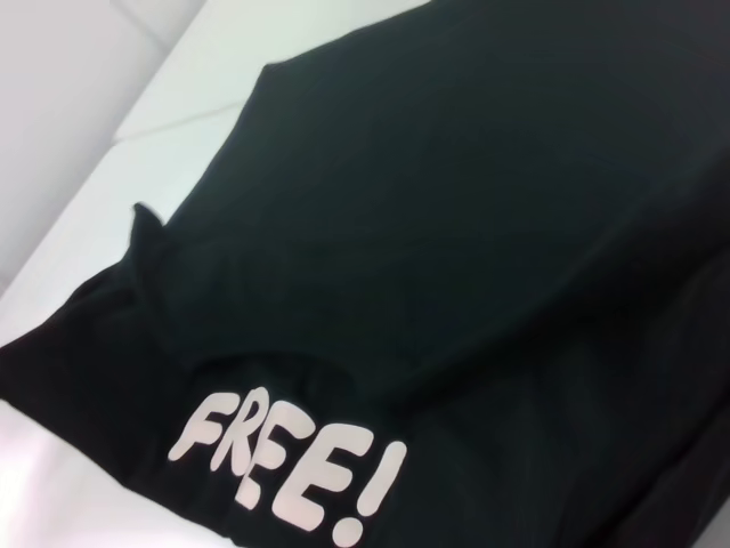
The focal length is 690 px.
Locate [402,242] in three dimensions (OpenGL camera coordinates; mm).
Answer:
(17, 19, -397)

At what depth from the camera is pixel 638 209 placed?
1.008ft

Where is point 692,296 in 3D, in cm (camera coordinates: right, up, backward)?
(12.4, -0.8, -27.0)

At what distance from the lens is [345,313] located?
39.0 centimetres

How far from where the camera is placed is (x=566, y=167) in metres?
0.355

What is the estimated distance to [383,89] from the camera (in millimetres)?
515

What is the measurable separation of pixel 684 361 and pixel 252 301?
26.8cm

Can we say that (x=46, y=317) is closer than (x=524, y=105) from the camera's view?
No

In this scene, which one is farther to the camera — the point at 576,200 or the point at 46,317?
the point at 46,317

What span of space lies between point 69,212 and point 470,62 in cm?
57.9

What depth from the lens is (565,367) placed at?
28.6 centimetres

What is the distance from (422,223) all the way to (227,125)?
14.43 inches

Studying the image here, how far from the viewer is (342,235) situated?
0.434 m

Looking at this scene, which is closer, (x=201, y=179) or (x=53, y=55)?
(x=201, y=179)

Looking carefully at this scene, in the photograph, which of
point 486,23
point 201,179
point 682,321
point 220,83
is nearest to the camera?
point 682,321

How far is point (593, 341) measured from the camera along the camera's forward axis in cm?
28.6

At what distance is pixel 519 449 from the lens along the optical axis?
0.890 ft

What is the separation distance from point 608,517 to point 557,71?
0.871ft

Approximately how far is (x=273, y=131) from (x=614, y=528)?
17.04 inches

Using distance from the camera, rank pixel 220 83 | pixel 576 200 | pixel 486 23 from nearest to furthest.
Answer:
pixel 576 200 → pixel 486 23 → pixel 220 83

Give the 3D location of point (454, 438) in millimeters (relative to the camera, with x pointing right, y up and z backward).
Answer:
(35, -69, -292)

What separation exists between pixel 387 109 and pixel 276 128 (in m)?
0.123

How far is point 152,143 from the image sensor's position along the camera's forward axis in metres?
0.807
